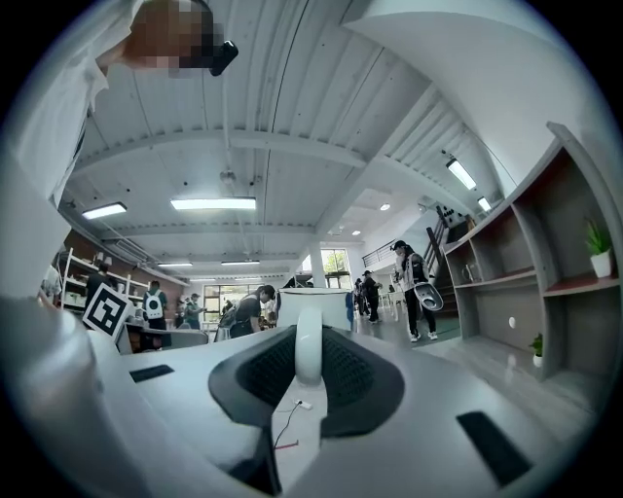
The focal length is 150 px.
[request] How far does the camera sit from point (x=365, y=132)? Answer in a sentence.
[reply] I'd estimate 1.44 metres.
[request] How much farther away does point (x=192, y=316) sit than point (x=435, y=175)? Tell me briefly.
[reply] 1.46 metres farther.
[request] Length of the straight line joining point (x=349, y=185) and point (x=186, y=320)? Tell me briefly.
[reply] Straight line: 5.36 metres.
